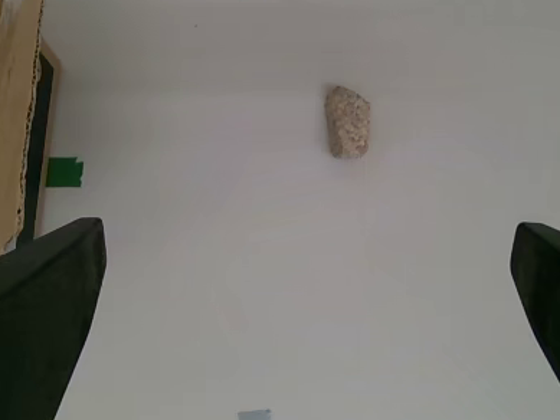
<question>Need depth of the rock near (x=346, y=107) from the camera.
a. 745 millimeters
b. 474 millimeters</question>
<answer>b. 474 millimeters</answer>
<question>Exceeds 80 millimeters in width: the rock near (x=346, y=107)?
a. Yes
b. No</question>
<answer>b. No</answer>
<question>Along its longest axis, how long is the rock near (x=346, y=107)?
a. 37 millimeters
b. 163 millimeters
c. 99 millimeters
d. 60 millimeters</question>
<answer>d. 60 millimeters</answer>
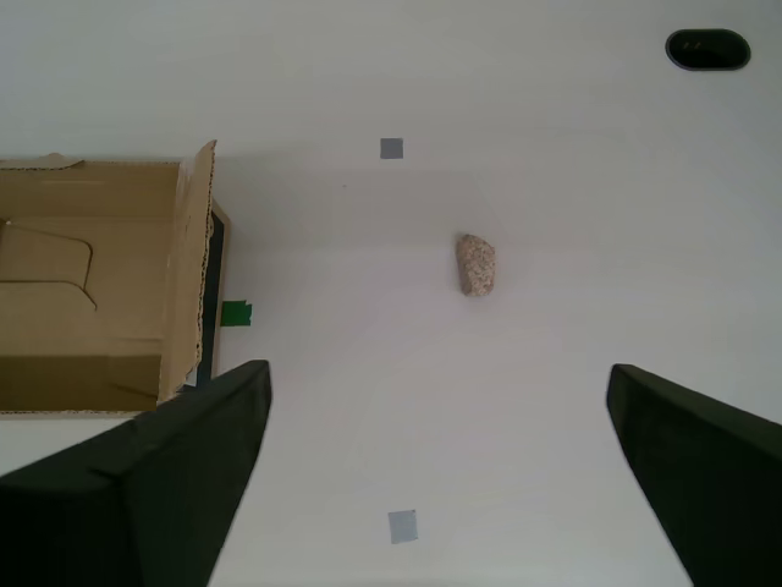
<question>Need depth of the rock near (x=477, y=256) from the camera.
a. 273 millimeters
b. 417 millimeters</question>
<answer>b. 417 millimeters</answer>
